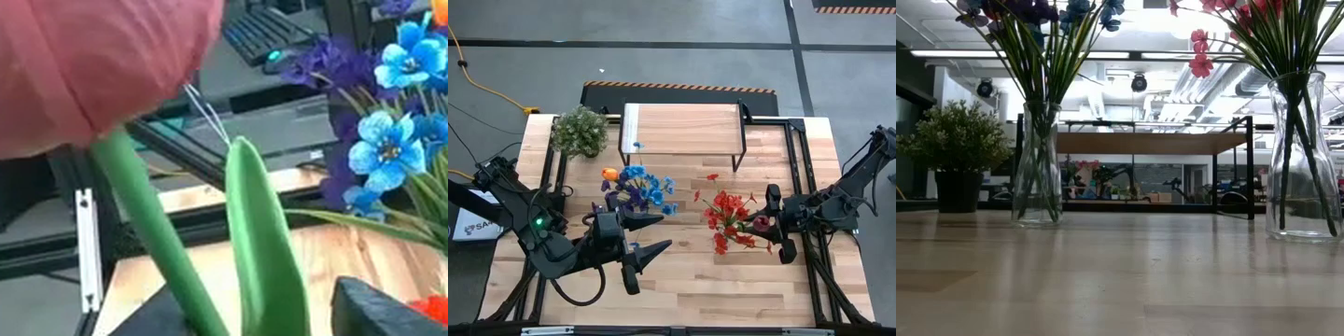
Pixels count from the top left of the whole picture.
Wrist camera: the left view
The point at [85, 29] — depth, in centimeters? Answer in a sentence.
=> The point at [85, 29] sits 7.6 centimeters from the camera.
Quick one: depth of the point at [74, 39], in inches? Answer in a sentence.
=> The distance from the camera to the point at [74, 39] is 3.0 inches.
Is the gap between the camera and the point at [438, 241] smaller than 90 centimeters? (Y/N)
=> Y
